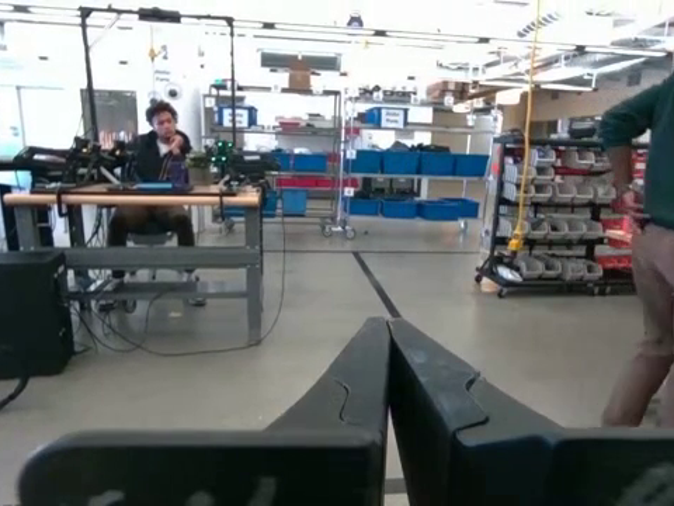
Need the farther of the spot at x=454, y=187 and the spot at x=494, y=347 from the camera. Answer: the spot at x=454, y=187
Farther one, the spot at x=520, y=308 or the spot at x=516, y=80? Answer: the spot at x=516, y=80
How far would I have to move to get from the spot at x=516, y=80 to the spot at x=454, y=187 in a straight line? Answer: about 5.0 feet
